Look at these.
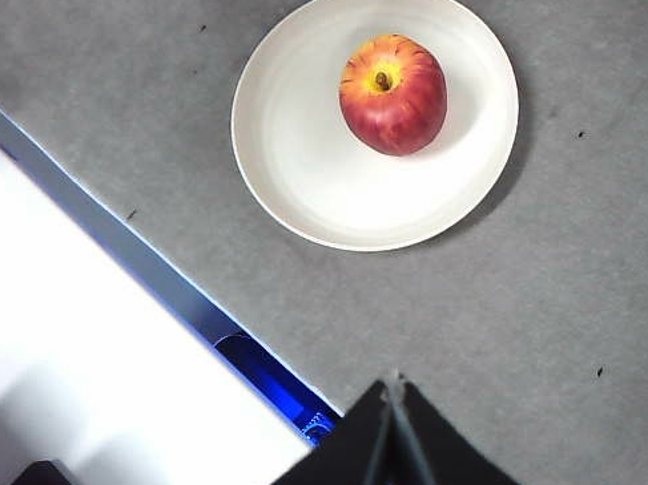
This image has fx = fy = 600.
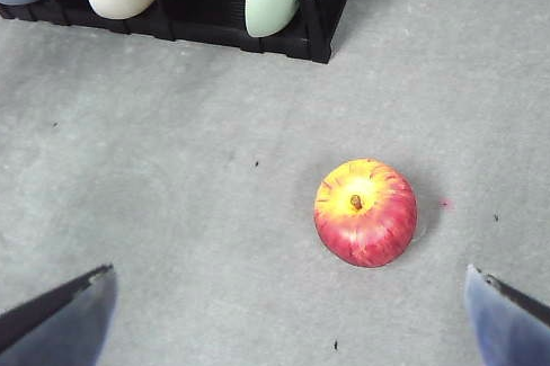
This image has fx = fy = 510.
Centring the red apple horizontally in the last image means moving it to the left.
